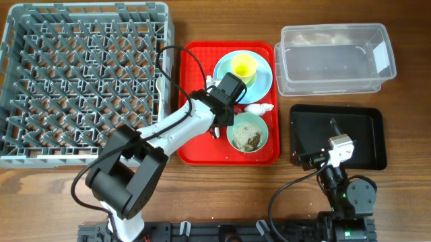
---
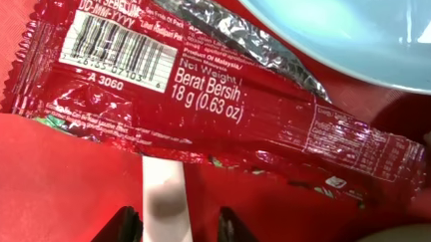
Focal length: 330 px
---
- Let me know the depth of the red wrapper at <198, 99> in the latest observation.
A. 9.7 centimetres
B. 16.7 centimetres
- A.
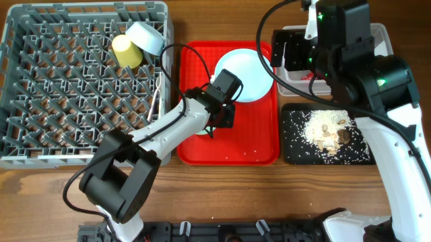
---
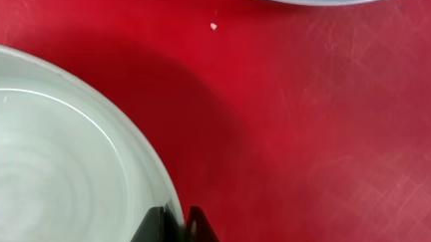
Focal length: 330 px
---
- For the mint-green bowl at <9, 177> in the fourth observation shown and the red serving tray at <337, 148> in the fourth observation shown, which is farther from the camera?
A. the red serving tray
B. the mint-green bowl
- A.
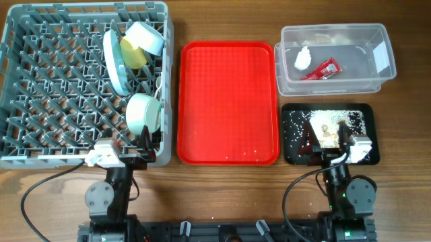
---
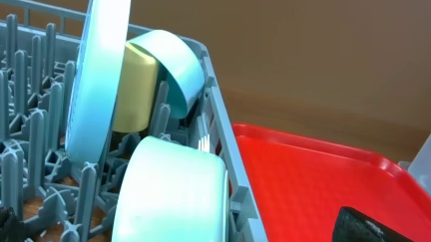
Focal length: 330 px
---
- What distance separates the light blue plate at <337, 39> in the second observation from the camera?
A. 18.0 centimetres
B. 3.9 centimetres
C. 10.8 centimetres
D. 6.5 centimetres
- C.
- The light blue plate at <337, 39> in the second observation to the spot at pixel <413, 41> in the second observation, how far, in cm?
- 2.7 centimetres
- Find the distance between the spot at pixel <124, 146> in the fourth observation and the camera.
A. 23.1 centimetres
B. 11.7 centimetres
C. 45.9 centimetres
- B.
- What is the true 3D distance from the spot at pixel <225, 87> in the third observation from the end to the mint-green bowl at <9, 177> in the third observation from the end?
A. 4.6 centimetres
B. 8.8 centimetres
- B.
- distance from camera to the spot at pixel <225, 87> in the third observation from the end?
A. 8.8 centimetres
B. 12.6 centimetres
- B.
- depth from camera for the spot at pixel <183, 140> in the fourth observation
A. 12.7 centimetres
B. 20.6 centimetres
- A.
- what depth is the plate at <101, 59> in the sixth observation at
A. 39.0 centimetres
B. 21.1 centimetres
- B.
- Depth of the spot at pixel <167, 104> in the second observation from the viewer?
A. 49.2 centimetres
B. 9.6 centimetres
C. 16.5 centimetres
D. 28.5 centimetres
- B.
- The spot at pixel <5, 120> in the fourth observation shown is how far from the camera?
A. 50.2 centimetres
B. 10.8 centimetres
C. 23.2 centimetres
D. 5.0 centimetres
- B.
